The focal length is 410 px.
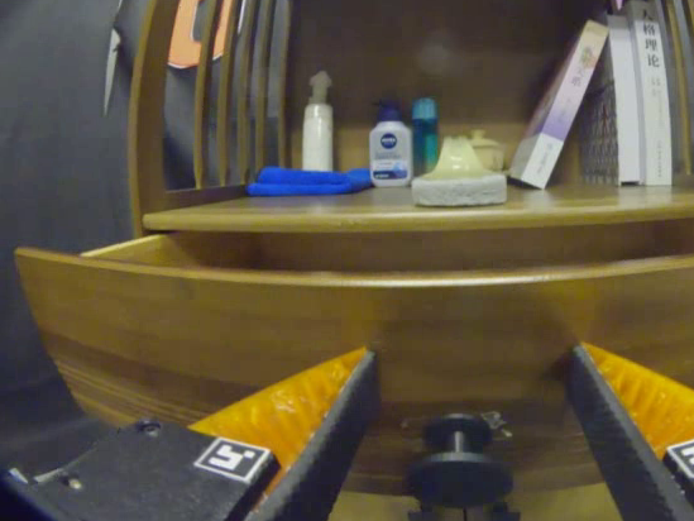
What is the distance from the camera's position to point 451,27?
0.51 meters

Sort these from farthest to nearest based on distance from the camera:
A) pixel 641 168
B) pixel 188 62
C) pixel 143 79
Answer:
pixel 188 62, pixel 641 168, pixel 143 79

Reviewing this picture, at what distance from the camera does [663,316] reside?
4.94 inches

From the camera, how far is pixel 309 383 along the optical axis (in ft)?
0.43

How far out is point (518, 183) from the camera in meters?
0.44

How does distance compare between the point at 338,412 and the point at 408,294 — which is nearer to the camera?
the point at 338,412

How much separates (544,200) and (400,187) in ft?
0.83

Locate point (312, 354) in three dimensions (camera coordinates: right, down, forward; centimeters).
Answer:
(-1.6, 4.5, 16.8)

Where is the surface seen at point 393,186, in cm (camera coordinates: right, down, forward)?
(6.4, -11.8, 56.0)

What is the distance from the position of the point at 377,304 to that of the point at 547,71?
0.56 metres

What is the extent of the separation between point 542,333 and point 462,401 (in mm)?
49

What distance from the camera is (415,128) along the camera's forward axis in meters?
0.54

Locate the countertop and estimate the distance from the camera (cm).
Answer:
(613, 205), 23.5 cm

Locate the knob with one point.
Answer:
(456, 463)

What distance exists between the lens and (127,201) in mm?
1045

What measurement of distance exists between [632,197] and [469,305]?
0.756ft

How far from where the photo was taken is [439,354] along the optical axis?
153mm

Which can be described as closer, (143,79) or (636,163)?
(143,79)

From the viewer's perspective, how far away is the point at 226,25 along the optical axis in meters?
0.41
